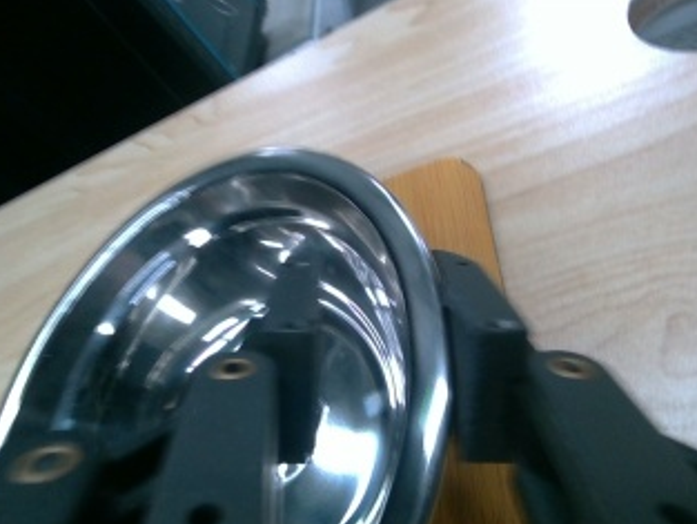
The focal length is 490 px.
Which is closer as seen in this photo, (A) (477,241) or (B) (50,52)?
(A) (477,241)

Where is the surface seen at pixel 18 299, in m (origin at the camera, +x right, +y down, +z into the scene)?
(-0.199, 0.023, 0.285)

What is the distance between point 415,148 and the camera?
0.182 meters

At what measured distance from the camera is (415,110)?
19.2cm

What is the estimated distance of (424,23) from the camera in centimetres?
21.8

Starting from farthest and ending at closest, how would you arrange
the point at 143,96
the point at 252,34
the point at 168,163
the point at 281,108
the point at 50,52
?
the point at 252,34 > the point at 143,96 > the point at 50,52 > the point at 168,163 > the point at 281,108

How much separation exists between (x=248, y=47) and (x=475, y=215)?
1204mm

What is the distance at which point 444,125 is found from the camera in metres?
0.180

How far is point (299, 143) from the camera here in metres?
0.220

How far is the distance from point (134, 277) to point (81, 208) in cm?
18.4

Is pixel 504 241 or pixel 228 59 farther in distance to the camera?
pixel 228 59

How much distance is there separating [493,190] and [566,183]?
0.85 inches

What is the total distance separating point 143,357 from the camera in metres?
0.156

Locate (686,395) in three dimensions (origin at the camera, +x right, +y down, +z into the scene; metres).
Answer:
(0.072, 0.029, 0.105)

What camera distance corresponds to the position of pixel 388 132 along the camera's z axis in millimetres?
193

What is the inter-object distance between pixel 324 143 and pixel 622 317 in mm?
137

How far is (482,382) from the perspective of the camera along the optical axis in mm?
73

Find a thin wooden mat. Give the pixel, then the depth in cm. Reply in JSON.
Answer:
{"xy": [453, 215], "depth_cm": 15.4}
